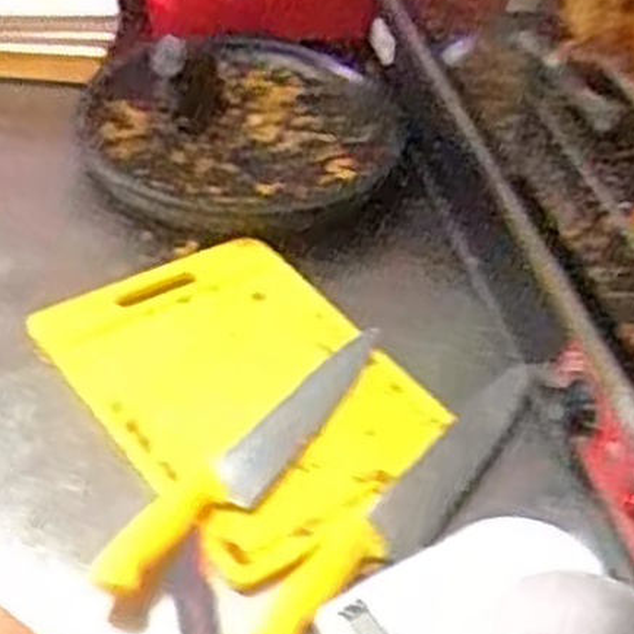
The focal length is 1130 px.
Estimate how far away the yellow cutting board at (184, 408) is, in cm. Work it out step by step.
Edges: (57, 302), (284, 573)
Actual span ≈ 30.8 cm
Span in pixels = √((284 − 57)² + (573 − 302)²) = 354 px
Distance from the camera = focal length × actual span ÷ span in pixels = 1130 × 30.8 ÷ 354 = 98.3 cm
